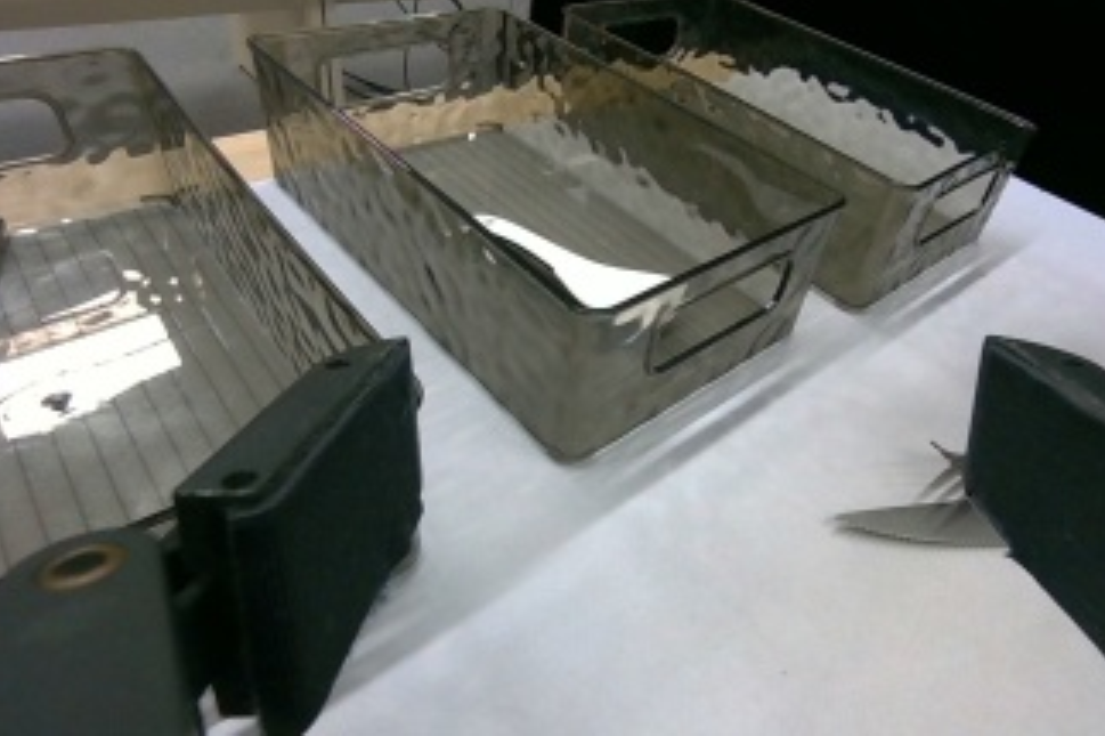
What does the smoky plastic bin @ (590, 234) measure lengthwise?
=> 10.6 inches
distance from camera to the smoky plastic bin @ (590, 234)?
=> 16.0 inches
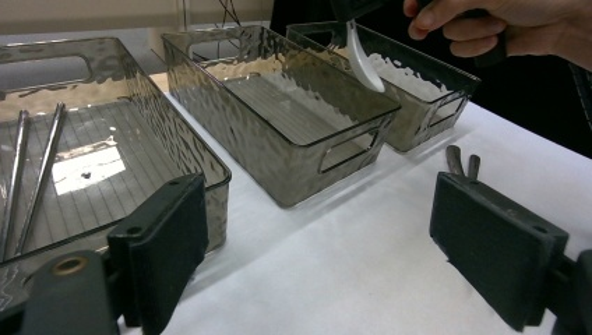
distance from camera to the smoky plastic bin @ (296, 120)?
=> 16.0 inches
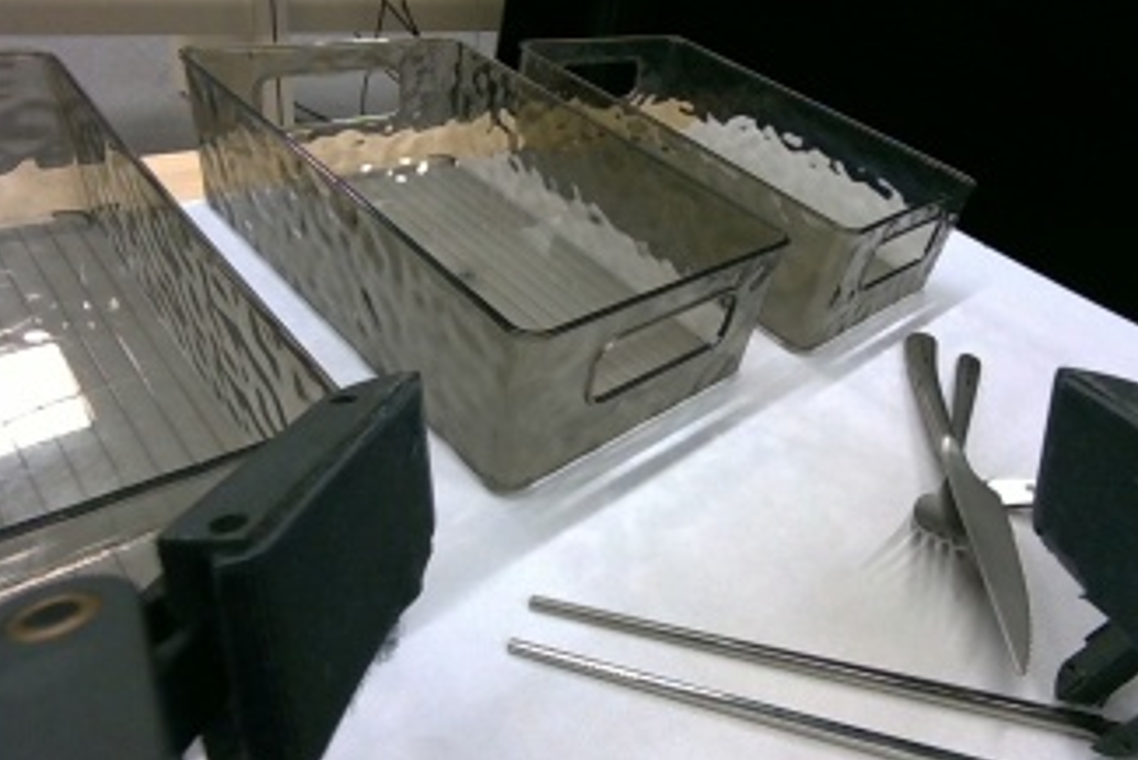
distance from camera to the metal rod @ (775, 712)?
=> 9.4 inches
